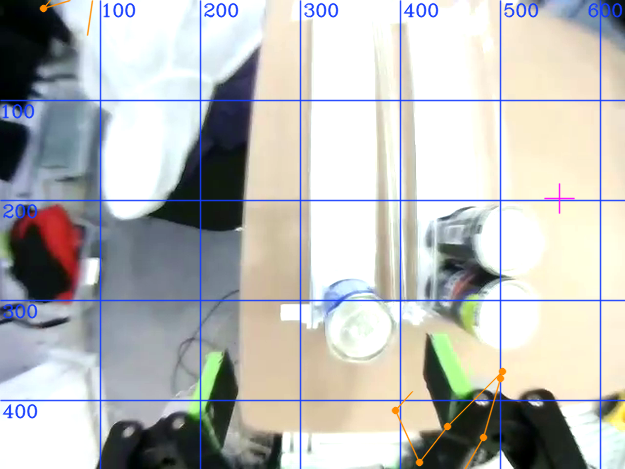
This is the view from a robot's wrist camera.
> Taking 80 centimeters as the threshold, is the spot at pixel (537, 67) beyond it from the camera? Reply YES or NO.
NO
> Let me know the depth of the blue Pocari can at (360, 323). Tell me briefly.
Depth: 24.6 centimeters.
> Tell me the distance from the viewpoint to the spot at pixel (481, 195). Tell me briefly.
About 38.7 centimeters.
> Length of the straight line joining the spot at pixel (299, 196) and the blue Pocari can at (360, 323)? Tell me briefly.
Around 18.4 centimeters, point to point.
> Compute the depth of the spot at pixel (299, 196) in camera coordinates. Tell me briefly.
The camera is 38.3 centimeters from the spot at pixel (299, 196).
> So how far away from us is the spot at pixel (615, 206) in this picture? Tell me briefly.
39.1 centimeters, roughly.
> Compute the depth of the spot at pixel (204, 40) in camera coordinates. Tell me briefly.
The camera is 61.5 centimeters from the spot at pixel (204, 40).
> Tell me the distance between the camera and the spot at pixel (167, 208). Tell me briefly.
Somewhere near 88.0 centimeters.
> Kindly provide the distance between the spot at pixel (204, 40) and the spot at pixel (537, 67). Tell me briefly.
Just about 61.9 centimeters.
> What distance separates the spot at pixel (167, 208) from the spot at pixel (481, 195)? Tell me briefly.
They're about 77.9 centimeters apart.
